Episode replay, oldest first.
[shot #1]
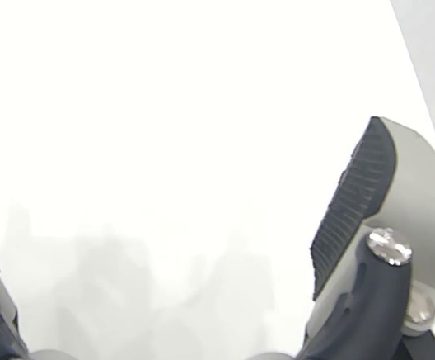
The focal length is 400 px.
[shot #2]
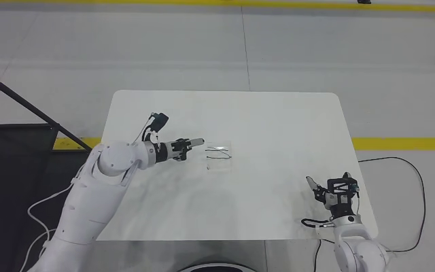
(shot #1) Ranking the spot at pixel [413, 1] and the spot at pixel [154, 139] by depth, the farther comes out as the spot at pixel [413, 1].
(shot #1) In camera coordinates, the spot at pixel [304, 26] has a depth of 27.8 centimetres.
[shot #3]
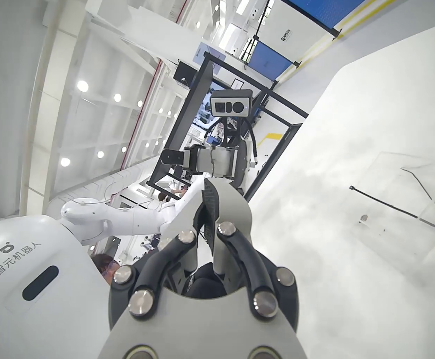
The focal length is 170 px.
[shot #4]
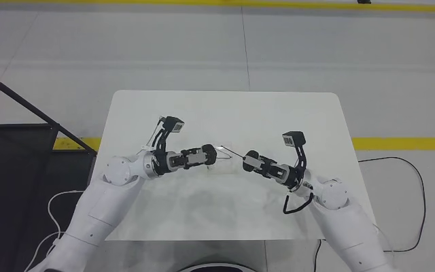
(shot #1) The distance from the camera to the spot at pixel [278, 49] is 26.4 centimetres.
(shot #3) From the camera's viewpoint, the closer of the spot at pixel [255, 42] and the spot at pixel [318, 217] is the spot at pixel [318, 217].
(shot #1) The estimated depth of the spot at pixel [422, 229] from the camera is 8.9 centimetres.
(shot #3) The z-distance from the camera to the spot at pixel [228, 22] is 386.4 centimetres.
